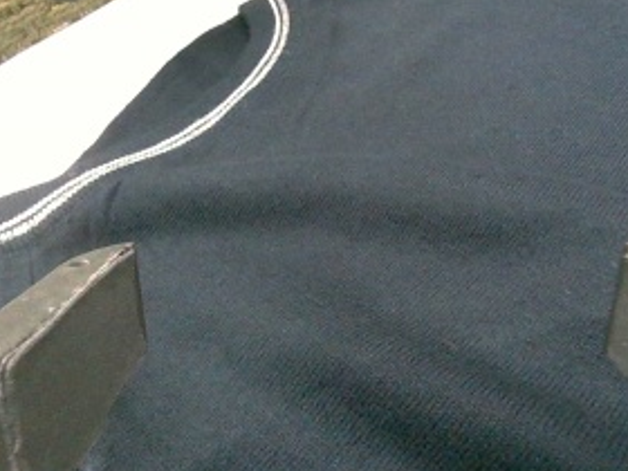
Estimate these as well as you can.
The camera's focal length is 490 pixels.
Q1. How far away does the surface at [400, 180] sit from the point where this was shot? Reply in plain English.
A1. The depth of the surface at [400, 180] is 19.4 cm.

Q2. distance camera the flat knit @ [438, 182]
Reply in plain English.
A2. The flat knit @ [438, 182] has a depth from the camera of 19.0 cm.

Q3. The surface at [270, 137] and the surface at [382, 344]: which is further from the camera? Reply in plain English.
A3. Looking at the surface at [270, 137] and the surface at [382, 344], the one further back is the surface at [270, 137].

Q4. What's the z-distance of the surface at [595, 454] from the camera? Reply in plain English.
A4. The distance from the camera to the surface at [595, 454] is 12.5 cm.

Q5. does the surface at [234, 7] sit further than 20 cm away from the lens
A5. yep

